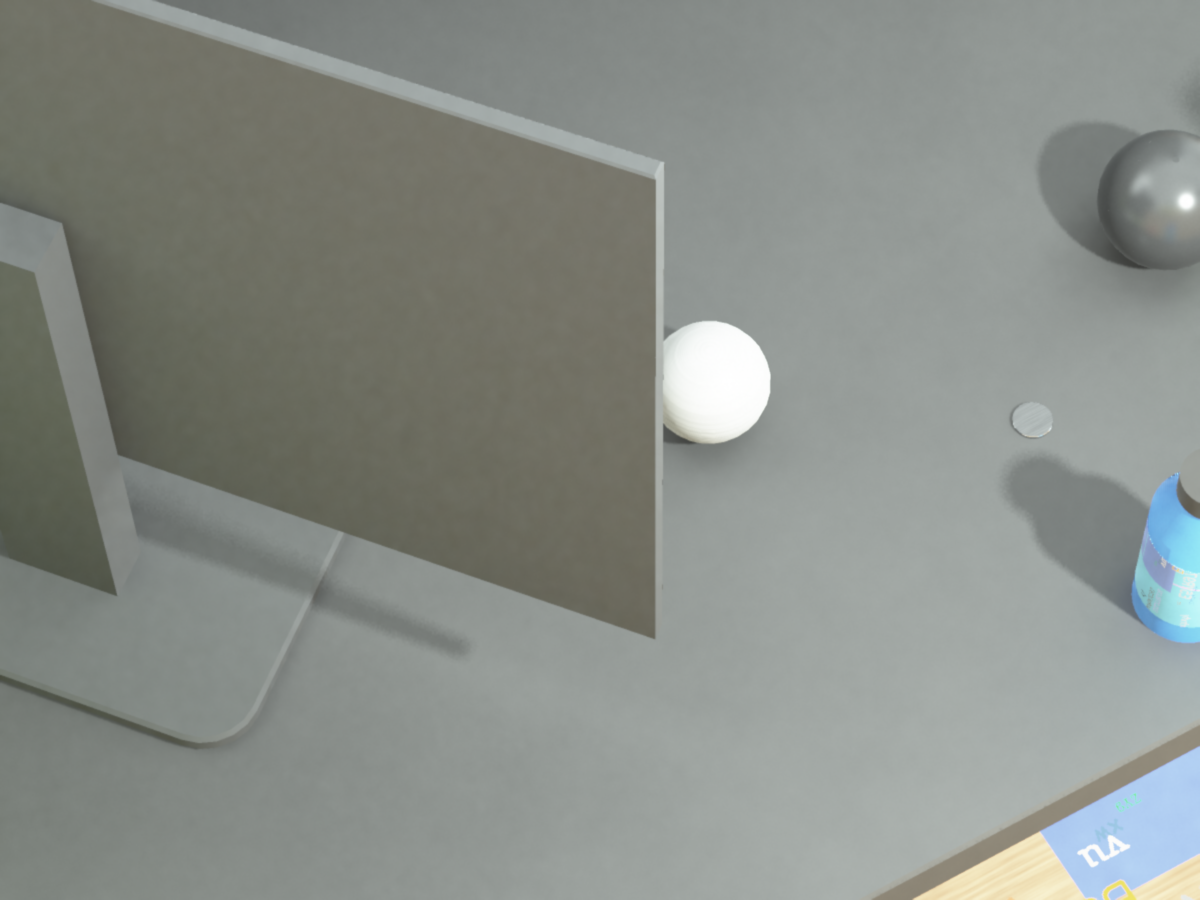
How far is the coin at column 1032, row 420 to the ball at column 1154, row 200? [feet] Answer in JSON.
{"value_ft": 0.4}
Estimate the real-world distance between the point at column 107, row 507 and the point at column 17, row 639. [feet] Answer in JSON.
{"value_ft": 0.3}
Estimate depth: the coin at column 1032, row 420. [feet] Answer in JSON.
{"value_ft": 5.8}
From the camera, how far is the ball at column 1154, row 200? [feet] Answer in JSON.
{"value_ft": 5.8}
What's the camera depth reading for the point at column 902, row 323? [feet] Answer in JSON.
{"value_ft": 5.9}
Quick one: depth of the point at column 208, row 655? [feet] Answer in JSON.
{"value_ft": 5.6}
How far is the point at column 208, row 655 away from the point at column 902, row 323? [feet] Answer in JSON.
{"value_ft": 1.2}
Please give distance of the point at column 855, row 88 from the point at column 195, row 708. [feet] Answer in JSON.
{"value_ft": 1.5}
